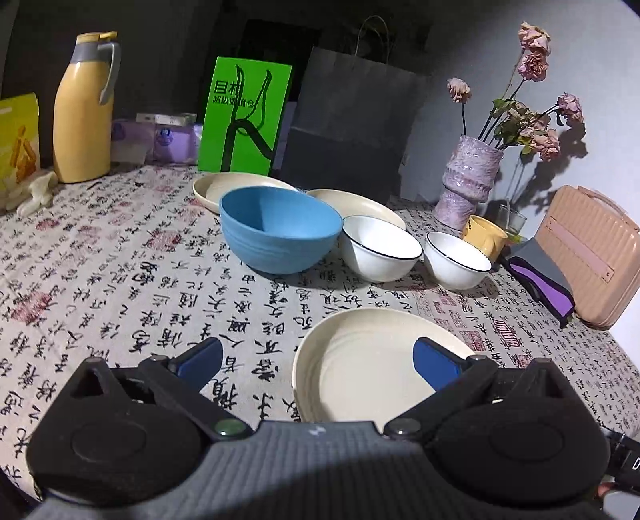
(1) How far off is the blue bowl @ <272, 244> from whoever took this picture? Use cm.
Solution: 29.6 centimeters
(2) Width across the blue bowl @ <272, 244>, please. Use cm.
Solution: 12.6 centimeters
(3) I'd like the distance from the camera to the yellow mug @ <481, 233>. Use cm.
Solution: 53.6 centimeters
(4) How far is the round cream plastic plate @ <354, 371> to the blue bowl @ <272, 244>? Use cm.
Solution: 14.6 centimeters
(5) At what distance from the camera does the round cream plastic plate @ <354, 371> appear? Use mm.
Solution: 260 millimeters
